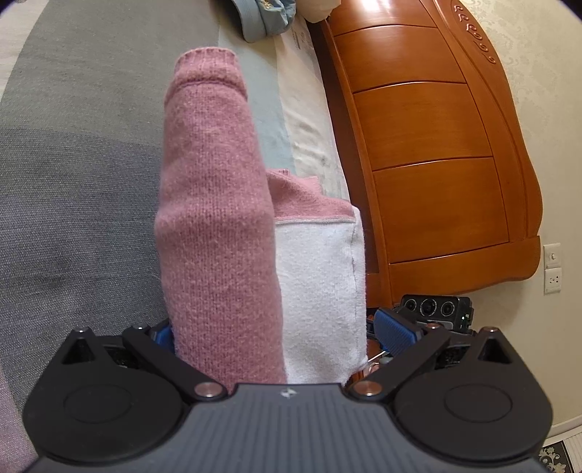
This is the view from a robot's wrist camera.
How far away from the viewer does the wooden headboard at pixel (436, 145) sit?
A) 14.3 in
B) 24.4 in
C) 71.6 in
D) 41.8 in
B)
What's the distance from my viewpoint to the folded pink-and-white sweater at pixel (215, 218)?
A) 2.5 in
B) 3.8 in
B)
Relative to the camera, is pixel (148, 339) farther off than pixel (260, 218)?
A) No
B) Yes
A)
Between the wooden headboard at pixel (436, 145) and the folded pink-and-white sweater at pixel (215, 218), what's the distance?
A) 52.6 in
B) 28.5 in
B)
